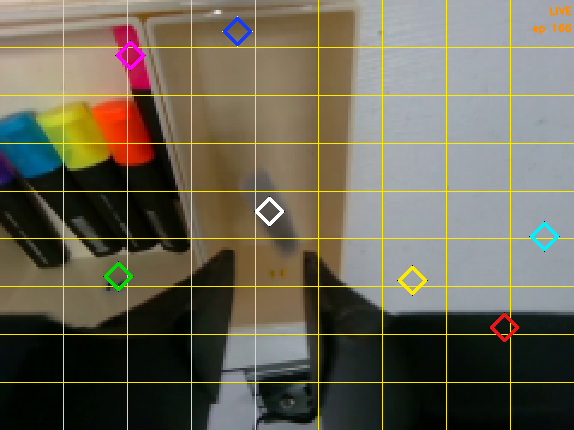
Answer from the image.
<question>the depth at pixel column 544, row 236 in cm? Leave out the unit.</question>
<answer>28.1</answer>
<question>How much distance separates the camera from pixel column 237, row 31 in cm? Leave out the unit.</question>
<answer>18.1</answer>
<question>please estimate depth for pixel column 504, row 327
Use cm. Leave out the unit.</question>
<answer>3.3</answer>
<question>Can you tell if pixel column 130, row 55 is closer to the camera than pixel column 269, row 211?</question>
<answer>yes</answer>
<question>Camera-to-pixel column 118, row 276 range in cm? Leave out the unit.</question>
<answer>24.8</answer>
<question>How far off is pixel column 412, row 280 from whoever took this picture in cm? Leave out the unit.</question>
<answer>30.3</answer>
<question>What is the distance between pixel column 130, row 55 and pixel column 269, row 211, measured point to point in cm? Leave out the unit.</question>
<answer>12.7</answer>
